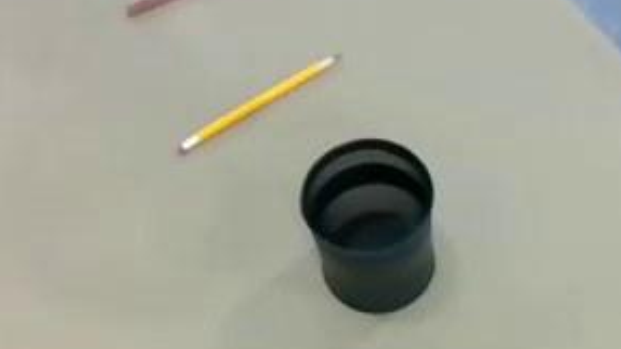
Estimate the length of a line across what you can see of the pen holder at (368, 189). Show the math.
Physical size ≈ 11.9 cm
Edges: (365, 139), (370, 313)
Size in pixels = √((370 - 365)² + (313 - 139)²) = 174 px
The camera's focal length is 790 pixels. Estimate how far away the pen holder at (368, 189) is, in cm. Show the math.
Depth = focal length · physical size / size in pixels = 790 · 11.9 / 174 = 54.0 cm
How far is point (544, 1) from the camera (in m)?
0.668
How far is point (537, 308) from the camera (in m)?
0.548
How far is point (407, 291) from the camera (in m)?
0.537
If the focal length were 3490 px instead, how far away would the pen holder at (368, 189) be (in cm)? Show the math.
Depth = focal length · physical size / size in pixels = 3490 · 11.9 / 174 = 238.7 cm
